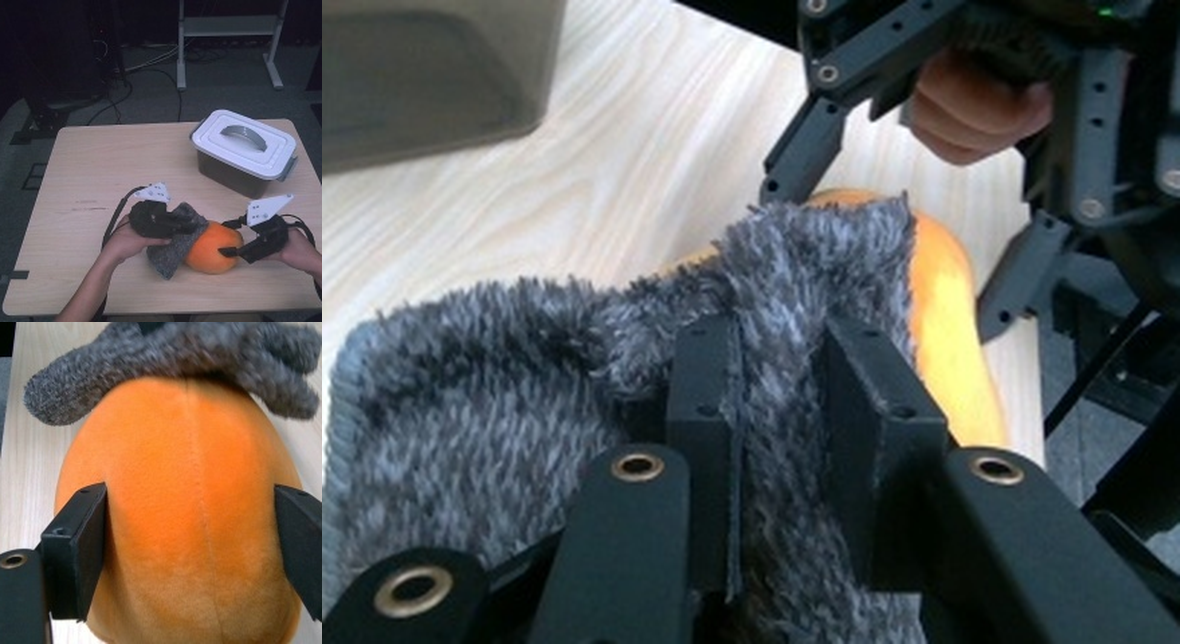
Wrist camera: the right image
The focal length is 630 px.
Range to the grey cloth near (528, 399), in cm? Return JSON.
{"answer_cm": 11}
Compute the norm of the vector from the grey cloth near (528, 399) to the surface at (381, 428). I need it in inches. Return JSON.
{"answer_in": 1}
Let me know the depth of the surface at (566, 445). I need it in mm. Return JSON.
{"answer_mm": 103}
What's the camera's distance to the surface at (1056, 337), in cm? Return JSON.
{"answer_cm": 143}
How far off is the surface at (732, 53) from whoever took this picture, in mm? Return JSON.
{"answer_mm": 418}
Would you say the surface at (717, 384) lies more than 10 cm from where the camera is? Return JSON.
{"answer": false}
